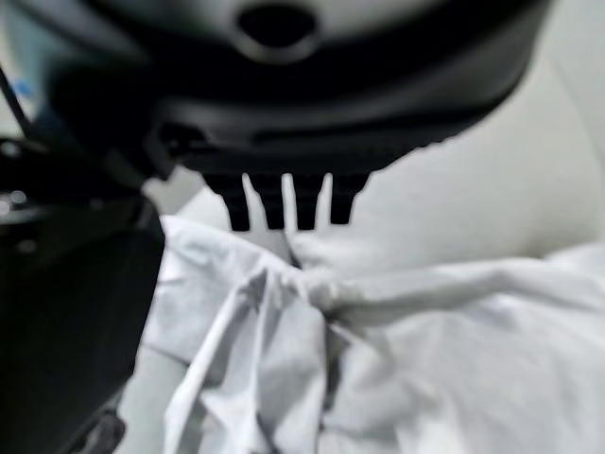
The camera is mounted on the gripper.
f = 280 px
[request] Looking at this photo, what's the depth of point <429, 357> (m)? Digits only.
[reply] 0.161
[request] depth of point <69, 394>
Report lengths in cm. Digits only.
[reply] 7.4
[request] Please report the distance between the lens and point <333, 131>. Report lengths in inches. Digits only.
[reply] 2.5
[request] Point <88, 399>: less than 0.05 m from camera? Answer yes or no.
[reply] no
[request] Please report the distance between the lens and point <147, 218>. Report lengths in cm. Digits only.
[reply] 7.2
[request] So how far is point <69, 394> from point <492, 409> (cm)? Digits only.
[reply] 17.0
